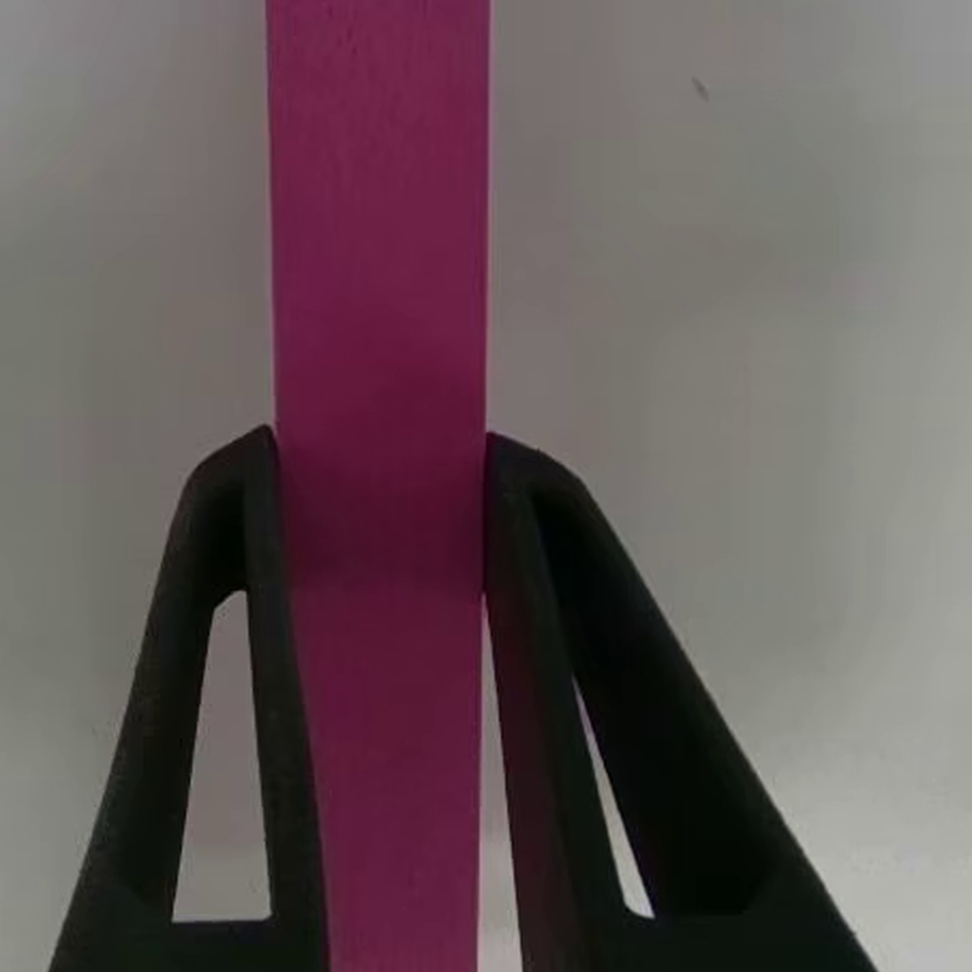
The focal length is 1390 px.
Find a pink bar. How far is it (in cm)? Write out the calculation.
Pixel: (380, 420)
Edge pixels: (277, 444), (484, 444)
Apparent size = 484 - 277 = 207 px
Actual size ≈ 1.7 cm
Distance from the camera = focal length × actual size / apparent size = 1390 × 1.7 / 207 = 11.4 cm
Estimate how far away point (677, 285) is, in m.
0.14
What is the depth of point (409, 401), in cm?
11.4
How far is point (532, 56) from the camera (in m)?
0.14
